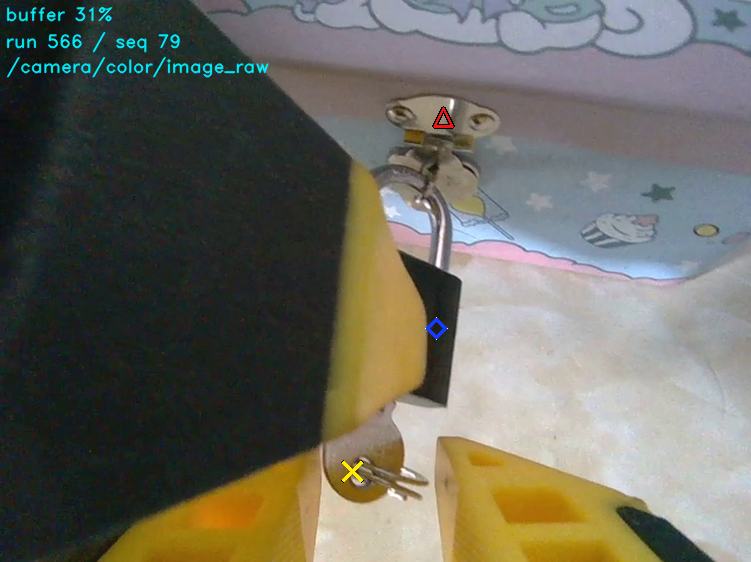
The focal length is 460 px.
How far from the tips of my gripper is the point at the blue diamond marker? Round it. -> approx. 1 in
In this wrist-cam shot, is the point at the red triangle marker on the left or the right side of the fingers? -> right
